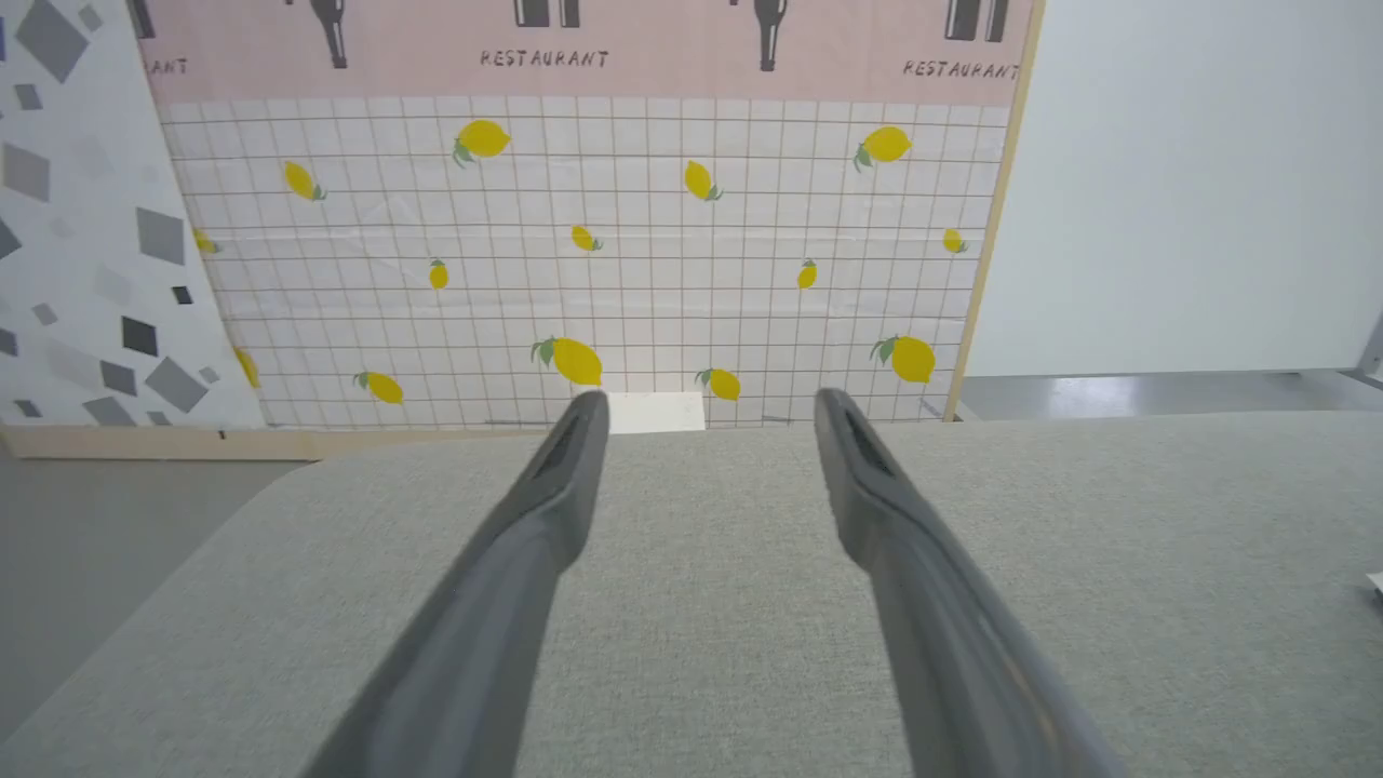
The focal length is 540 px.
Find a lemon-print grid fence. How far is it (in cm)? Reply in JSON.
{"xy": [684, 300], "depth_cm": 88.3}
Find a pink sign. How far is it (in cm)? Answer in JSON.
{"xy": [252, 50], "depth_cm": 70.6}
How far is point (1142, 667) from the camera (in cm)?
22.6
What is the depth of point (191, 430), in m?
0.962
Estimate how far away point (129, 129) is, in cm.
73.5
